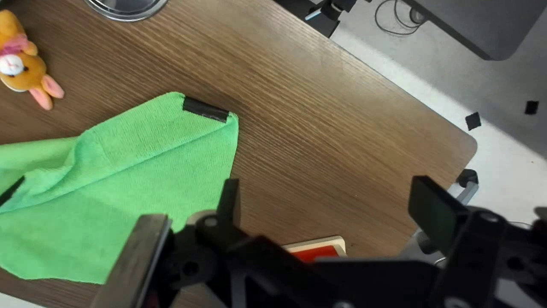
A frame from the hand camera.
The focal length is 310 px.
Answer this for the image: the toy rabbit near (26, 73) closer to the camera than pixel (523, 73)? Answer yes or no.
Yes.

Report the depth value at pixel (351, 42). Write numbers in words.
One hundred seven centimetres.

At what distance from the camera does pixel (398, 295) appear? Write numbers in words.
Eight centimetres.

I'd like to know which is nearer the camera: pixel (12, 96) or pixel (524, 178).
Pixel (12, 96).

